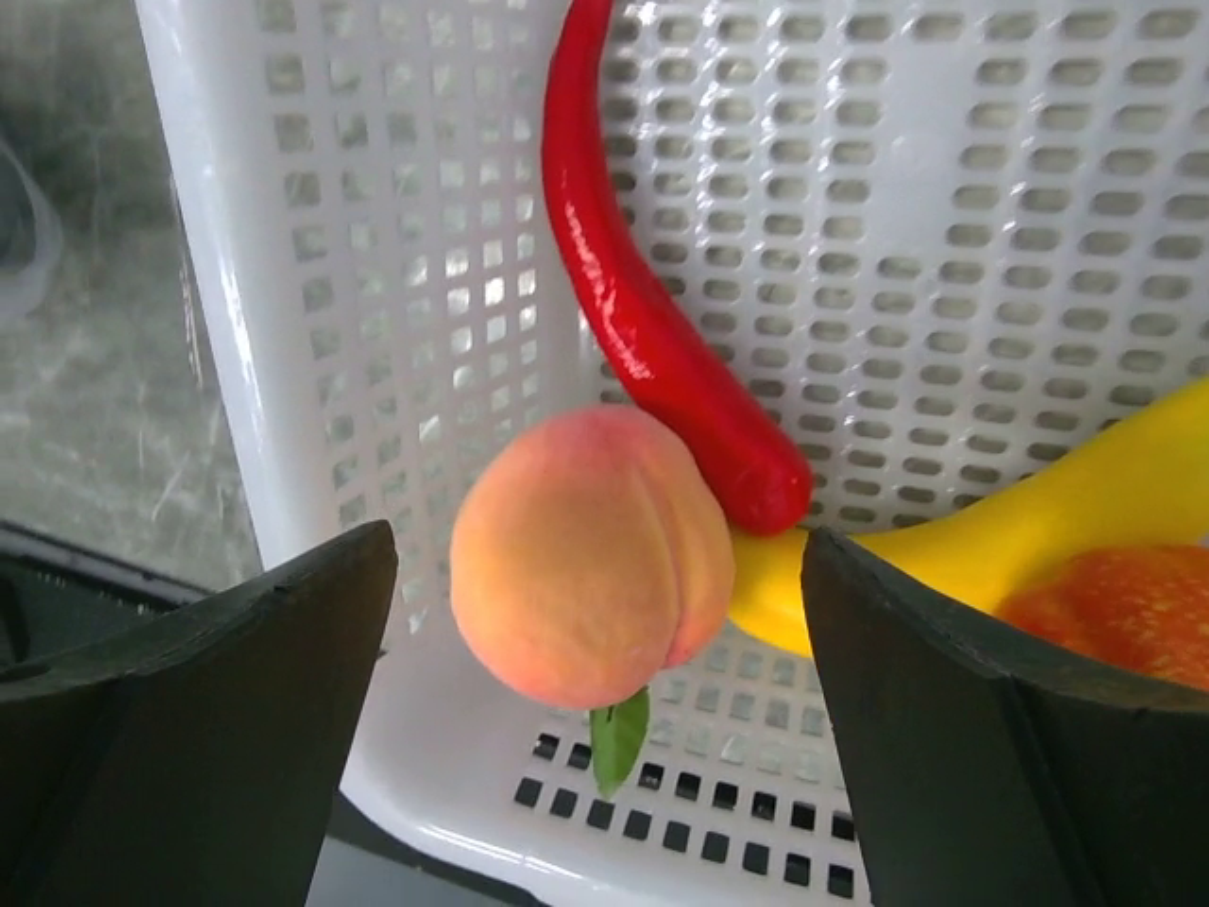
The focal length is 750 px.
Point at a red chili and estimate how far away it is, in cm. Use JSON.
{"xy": [673, 376], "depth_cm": 19.9}
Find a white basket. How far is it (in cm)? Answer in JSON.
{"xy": [926, 212], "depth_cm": 19.2}
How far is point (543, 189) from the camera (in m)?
0.199
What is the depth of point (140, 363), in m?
0.303
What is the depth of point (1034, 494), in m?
0.191
